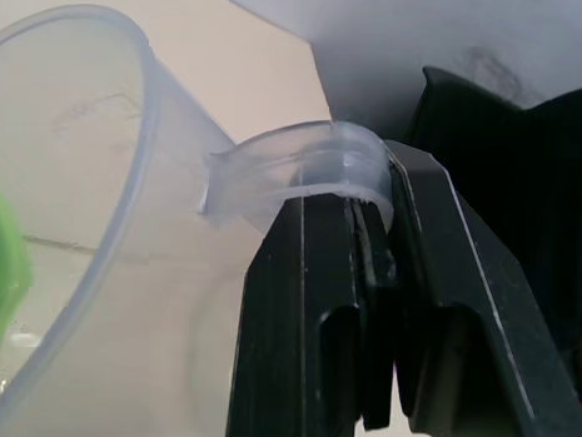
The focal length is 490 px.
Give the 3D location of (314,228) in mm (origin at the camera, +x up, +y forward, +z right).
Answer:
(-1, 65, 3)

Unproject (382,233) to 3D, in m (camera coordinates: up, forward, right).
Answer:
(-0.002, 0.067, 0.013)

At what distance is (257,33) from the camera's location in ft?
2.04

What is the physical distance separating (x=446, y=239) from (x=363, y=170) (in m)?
0.02

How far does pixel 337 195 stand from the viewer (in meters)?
0.07

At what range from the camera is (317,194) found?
7.1 cm

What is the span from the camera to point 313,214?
0.07 meters

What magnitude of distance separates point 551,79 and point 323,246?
91.9cm

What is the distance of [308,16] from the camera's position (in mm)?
643

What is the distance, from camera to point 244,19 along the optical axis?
2.029 feet

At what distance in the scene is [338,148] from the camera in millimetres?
76

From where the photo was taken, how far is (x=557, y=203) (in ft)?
1.98

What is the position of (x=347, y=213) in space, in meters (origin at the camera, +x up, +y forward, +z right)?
(0.001, 0.067, 0.008)

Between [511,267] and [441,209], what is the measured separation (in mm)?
12

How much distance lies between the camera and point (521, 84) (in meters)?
0.83
